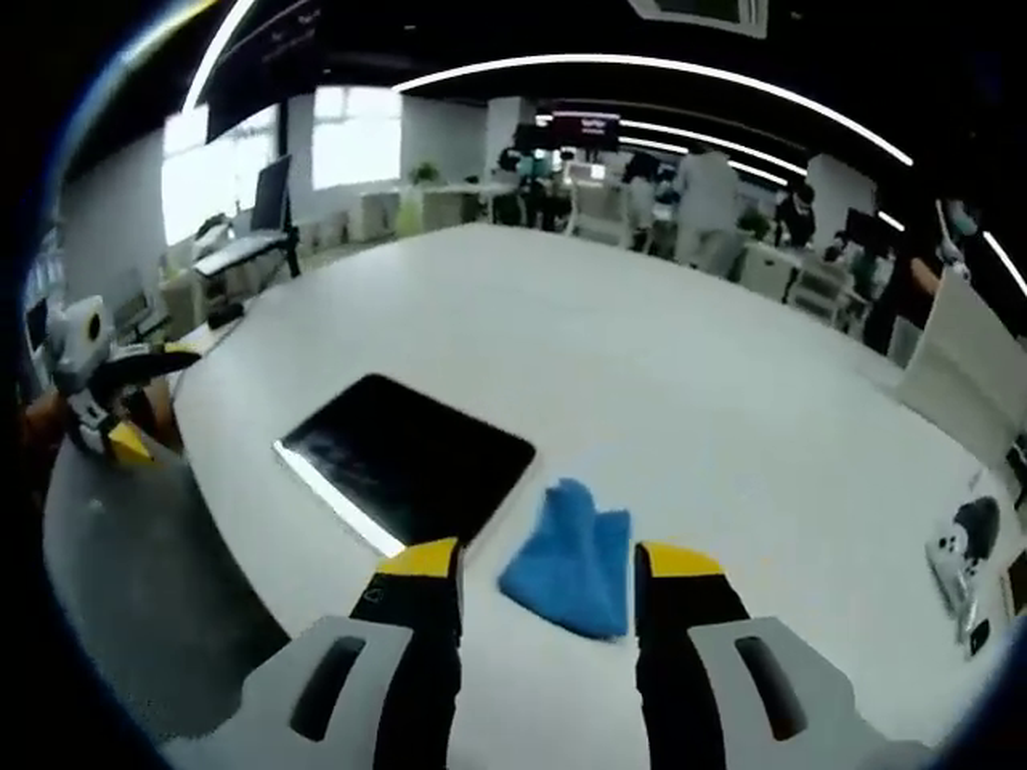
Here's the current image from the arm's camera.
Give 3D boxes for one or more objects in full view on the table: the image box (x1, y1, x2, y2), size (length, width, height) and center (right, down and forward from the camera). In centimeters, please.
1. blue cloth: [499, 478, 631, 638]; [9.5, 8.5, 2.8]; [4.5, 11.9, 20.4] cm

